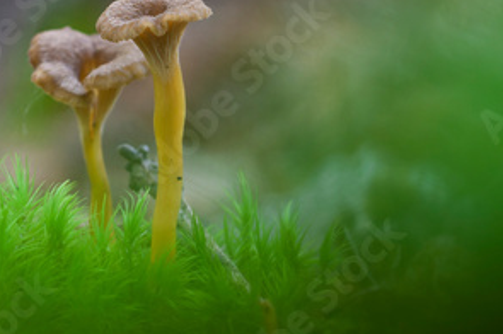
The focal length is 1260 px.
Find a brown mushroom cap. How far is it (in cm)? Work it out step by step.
Pixel: (82, 65)
Endpoints: (31, 63), (145, 67)
Apparent size = sqrt((145 - 31)^2 + (67 - 63)^2) = 114 px
Actual size ≈ 2.8 cm
Depth = focal length * actual size / apparent size = 1260 * 2.8 / 114 = 30.9 cm
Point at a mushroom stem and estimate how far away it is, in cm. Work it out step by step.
Pixel: (167, 157)
Endpoints: (164, 258), (176, 51)
Apparent size = sqrt((176 - 164)^2 + (258 - 51)^2) = 207 px
Actual size ≈ 4.6 cm
Depth = focal length * actual size / apparent size = 1260 * 4.6 / 207 = 28.0 cm
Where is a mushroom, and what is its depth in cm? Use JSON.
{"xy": [167, 80], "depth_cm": 27.9}
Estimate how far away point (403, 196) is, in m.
0.187
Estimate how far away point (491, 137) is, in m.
0.176
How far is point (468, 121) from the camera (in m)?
0.178
